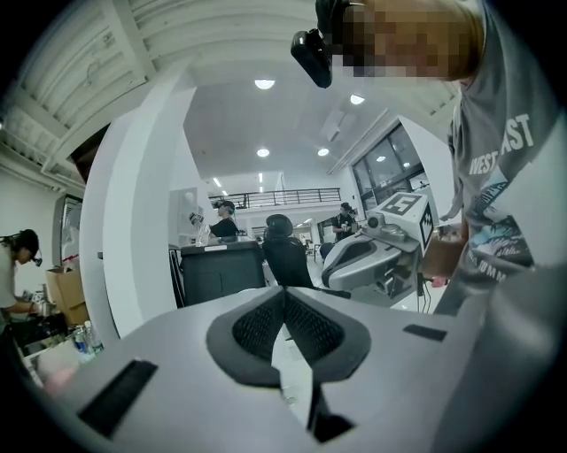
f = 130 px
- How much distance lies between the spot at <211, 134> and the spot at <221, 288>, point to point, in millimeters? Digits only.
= 5447
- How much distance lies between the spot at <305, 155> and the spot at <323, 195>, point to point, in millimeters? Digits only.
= 2438
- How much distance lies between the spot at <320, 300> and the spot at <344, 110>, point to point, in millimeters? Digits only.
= 5811
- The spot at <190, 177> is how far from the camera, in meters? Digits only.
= 2.511
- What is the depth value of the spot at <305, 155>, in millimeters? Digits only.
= 5811
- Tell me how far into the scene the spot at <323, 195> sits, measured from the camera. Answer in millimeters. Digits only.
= 7106
